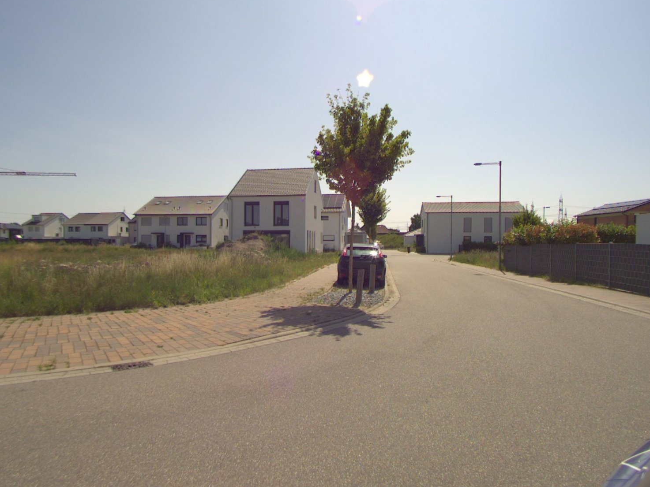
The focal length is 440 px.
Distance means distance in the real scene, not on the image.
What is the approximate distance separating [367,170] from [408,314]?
12.8ft

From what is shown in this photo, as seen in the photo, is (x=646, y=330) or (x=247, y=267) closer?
(x=646, y=330)

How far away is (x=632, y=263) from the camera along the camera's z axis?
14454mm

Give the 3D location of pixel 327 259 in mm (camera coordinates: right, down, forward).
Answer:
(134, 1085, 31645)

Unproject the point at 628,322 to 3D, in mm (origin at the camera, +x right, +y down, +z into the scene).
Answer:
(5673, 1430, 8822)

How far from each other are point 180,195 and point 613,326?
76.5m

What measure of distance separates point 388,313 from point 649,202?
72951mm

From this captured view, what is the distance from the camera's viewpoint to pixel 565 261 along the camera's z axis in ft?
63.6

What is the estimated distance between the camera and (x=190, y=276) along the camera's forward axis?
1234 centimetres

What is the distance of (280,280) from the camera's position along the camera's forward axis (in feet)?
50.3

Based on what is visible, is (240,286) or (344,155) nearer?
(344,155)

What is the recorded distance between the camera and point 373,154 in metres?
11.5

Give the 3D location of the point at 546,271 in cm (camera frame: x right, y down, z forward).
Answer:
(1012, 125, 2127)

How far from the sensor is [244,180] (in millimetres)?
47138

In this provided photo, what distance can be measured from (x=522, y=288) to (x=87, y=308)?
13222 millimetres

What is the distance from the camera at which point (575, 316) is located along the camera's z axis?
9536 mm

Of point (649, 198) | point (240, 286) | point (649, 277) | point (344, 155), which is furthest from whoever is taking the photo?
point (649, 198)

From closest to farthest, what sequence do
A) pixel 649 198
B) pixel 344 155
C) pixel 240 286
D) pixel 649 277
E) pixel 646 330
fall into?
1. pixel 646 330
2. pixel 344 155
3. pixel 240 286
4. pixel 649 277
5. pixel 649 198

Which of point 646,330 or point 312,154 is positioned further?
point 312,154

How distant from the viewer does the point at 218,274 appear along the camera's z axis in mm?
13787

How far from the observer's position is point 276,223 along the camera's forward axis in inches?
1722

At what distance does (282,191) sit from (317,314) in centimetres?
3504

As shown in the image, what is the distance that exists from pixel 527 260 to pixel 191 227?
5716cm
